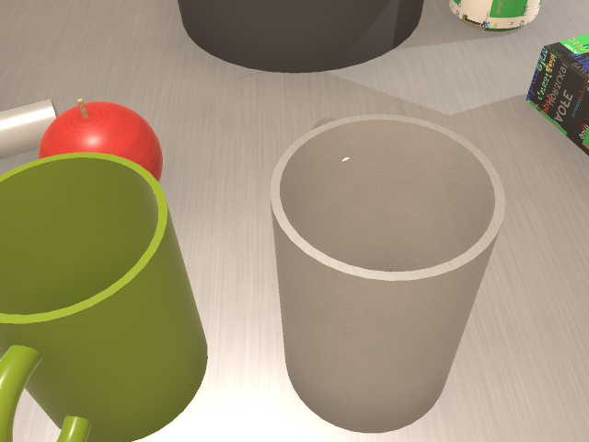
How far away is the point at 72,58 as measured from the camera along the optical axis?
1.409 ft

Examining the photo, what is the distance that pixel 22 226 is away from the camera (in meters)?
0.22

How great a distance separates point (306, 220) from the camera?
225 millimetres

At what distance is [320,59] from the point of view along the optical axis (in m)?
0.40

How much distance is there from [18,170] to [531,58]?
0.35 metres

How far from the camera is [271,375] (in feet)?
0.84

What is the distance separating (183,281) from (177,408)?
6.1cm

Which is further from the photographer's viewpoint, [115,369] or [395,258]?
[395,258]

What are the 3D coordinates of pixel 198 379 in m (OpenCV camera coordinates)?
(-0.041, 0.068, 0.248)

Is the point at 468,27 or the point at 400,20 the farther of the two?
the point at 468,27

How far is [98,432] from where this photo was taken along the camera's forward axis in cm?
22.6

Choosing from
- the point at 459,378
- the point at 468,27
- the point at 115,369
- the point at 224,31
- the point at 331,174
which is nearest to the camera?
the point at 115,369

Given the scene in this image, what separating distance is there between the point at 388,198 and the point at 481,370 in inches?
3.50

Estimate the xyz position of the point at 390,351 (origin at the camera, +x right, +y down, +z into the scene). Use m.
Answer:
(0.031, 0.042, 0.186)

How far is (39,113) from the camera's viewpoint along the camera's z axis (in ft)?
1.13

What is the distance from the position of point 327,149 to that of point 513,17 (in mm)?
286

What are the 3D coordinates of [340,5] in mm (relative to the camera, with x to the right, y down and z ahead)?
(29, -138, 372)

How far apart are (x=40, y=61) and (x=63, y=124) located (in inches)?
6.89

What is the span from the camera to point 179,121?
14.80 inches

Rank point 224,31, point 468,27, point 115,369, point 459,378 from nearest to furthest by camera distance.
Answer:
point 115,369
point 459,378
point 224,31
point 468,27

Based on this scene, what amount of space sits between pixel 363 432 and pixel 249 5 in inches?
10.65

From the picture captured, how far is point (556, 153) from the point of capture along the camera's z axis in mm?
344
